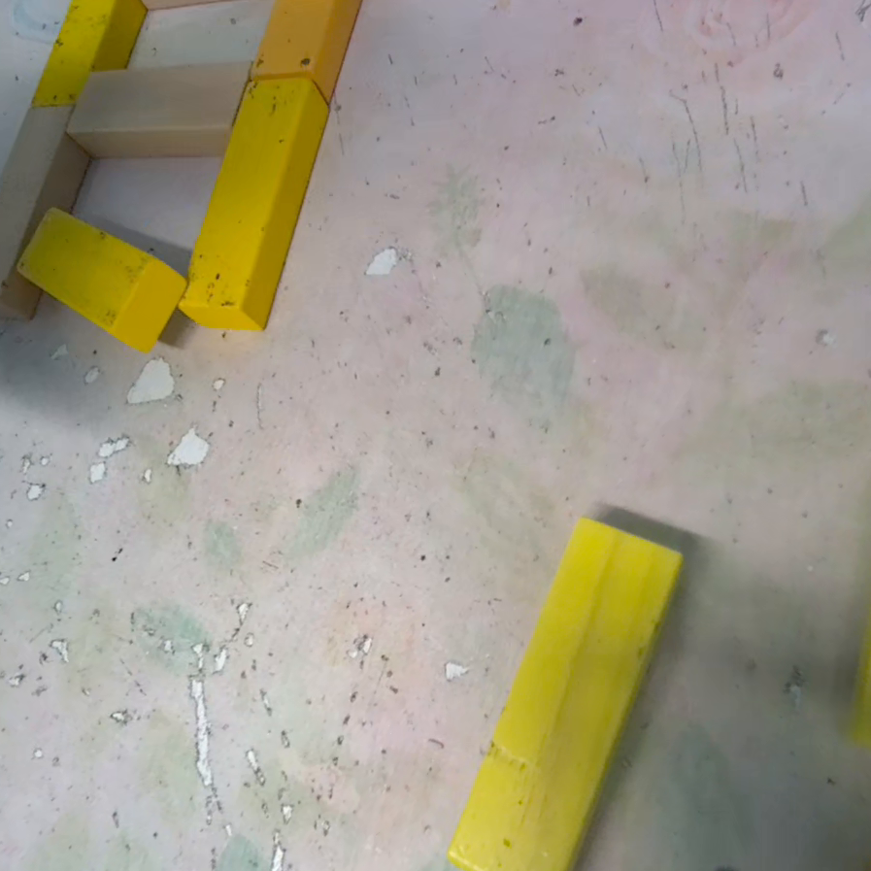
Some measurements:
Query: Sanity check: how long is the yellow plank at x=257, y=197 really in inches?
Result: 3.7
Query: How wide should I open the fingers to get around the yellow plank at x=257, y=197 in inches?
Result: 1.3
